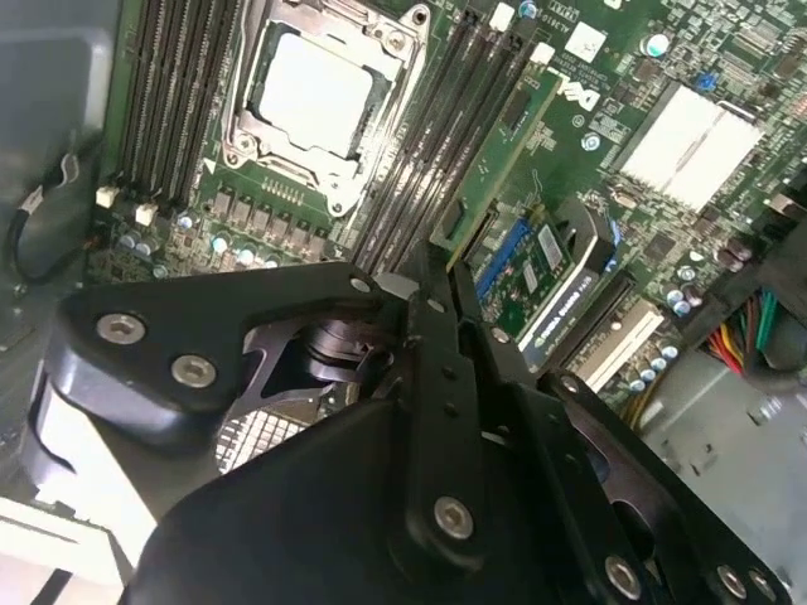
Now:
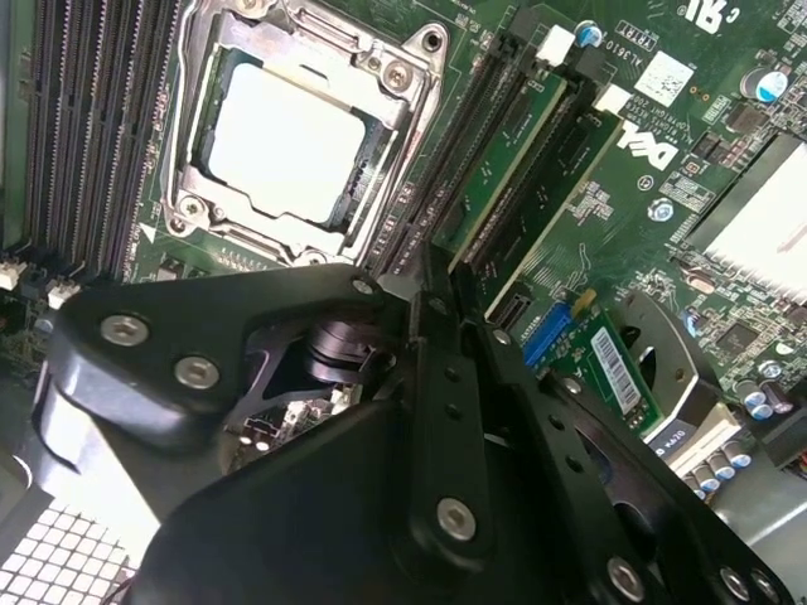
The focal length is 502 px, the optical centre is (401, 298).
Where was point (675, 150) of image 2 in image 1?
[597, 95]
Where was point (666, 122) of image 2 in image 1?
[589, 74]
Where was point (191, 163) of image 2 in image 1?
[246, 108]
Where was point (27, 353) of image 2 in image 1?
[108, 269]
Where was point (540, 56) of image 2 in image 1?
[491, 24]
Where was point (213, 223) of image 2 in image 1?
[260, 156]
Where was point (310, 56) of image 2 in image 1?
[334, 27]
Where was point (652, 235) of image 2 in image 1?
[586, 161]
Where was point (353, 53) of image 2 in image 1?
[364, 25]
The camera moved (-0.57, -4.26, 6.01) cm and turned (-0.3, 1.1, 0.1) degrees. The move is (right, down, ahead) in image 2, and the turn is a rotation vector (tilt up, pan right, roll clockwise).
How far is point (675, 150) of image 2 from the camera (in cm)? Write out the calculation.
In image 1: (597, 95)
Lens distortion: small
Without the rotation = (597, 95) rotated by (0.3, -1.1, -0.1) degrees = (586, 93)
Parallax in x = 586 - 675 = -89 px
Pixels from centre = 586 - 401 = 185 px
Depth = (focal length × move right - pixels from centre × move ahead) / parallax = (502 × (-0.57) - 185 × 6.01) / (-89) = (-286.14 - 1111.85) / (-89) = -1397.99 / (-89) = 15.7 cm
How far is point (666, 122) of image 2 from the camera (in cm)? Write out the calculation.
In image 1: (589, 74)
Lens distortion: small
Without the rotation = (589, 74) rotated by (0.3, -1.1, -0.1) degrees = (578, 72)
Parallax in x = 578 - 666 = -88 px
Pixels from centre = 578 - 401 = 177 px
Depth = (focal length × move right - pixels from centre × move ahead) / parallax = (502 × (-0.57) - 177 × 6.01) / (-88) = (-286.14 - 1063.77) / (-88) = -1349.91 / (-88) = 15.3 cm
